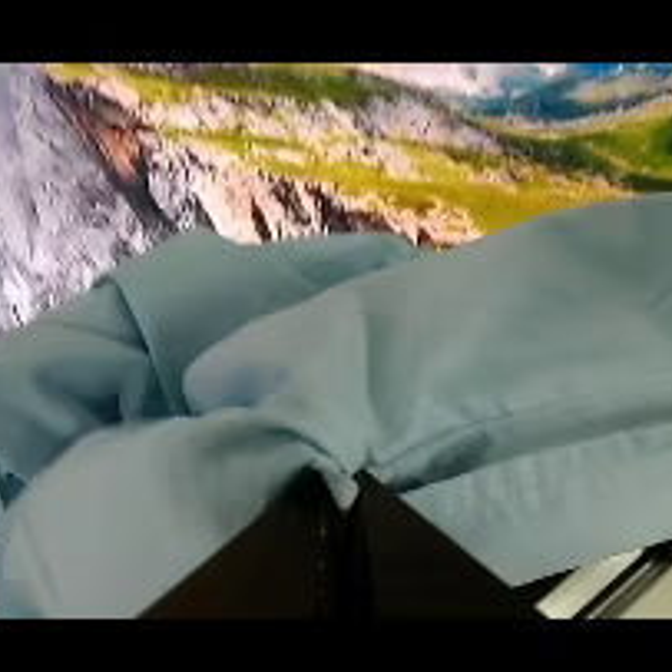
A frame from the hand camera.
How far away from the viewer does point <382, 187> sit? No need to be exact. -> around 0.63 m
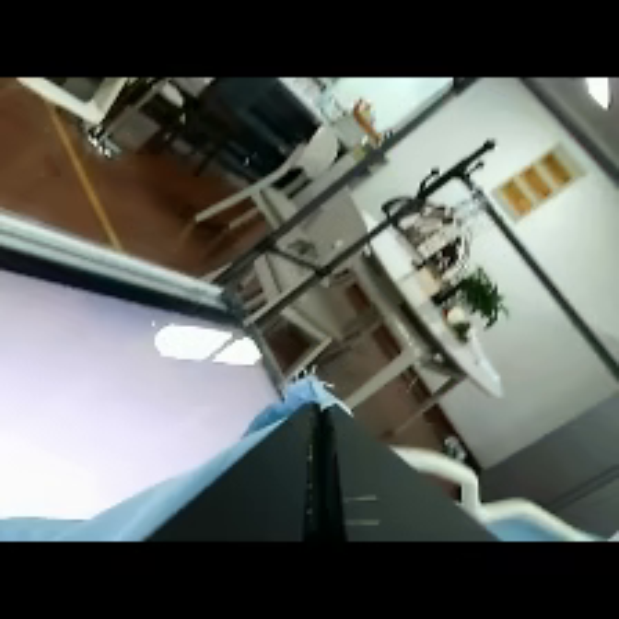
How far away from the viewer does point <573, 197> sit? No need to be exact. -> around 4.28 m
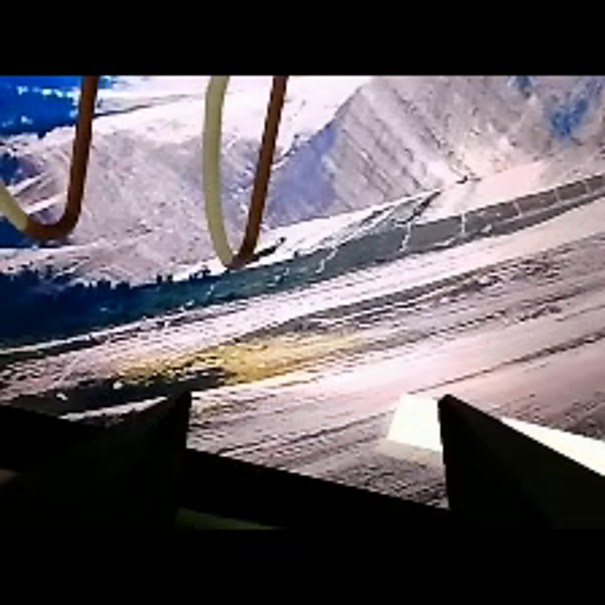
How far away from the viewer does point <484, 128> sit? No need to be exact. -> around 0.34 m
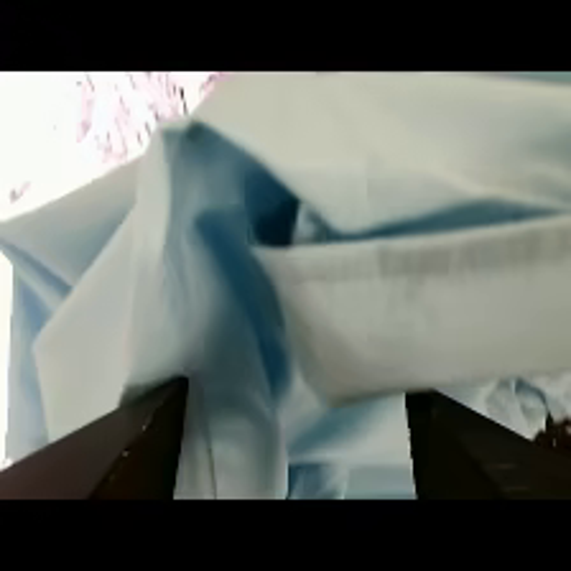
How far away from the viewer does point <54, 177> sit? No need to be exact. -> around 0.26 m
